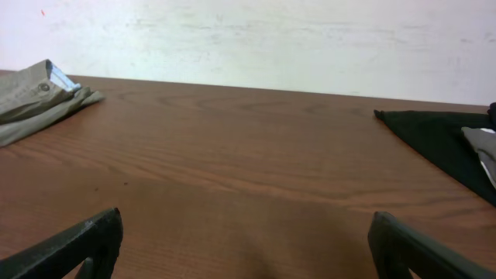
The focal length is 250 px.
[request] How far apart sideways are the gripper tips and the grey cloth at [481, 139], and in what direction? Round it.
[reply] I'd say 34 cm to the right.
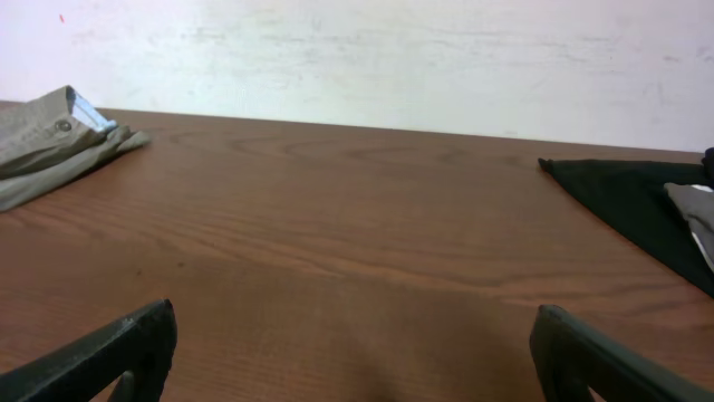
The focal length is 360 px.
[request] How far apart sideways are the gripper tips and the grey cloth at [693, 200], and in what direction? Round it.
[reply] I'd say 35 cm to the right.
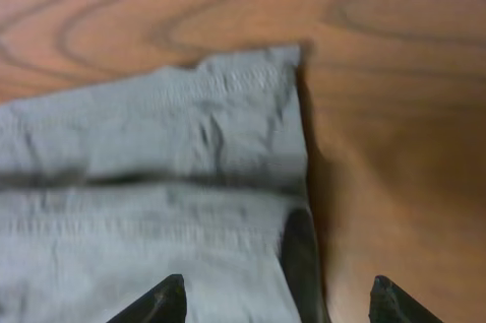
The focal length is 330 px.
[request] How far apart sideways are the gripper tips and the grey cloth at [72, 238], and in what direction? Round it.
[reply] I'd say 14 cm to the left.
